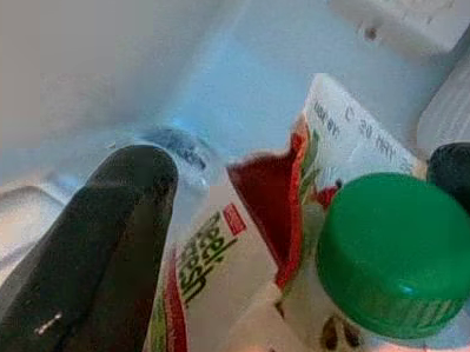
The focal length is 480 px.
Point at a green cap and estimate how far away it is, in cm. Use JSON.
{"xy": [401, 250], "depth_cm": 7.2}
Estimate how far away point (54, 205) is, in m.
0.181
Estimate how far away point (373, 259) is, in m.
0.070
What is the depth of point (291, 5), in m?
0.300
